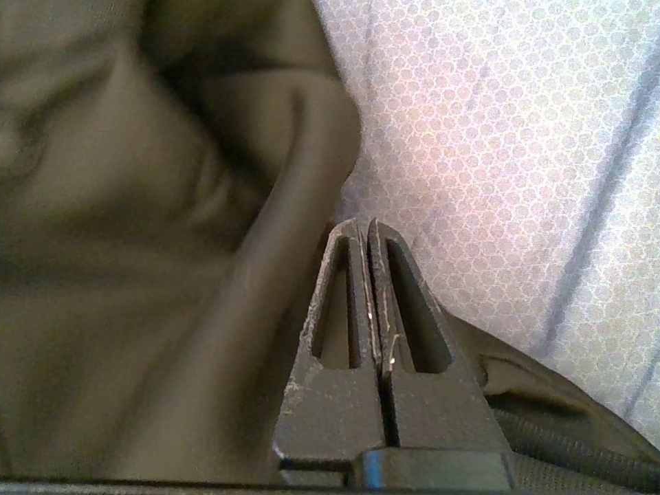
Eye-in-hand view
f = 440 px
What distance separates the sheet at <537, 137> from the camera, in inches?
The camera is 7.7 in from the sheet at <537, 137>.
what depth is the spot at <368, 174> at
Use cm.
Close to 21.9 cm.
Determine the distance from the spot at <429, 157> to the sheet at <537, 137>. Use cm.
Just about 4.7 cm.
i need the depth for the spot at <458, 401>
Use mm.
About 76 mm.
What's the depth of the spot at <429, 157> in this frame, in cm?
I'd say 21.1 cm.
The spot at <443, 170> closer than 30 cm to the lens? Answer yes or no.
Yes.
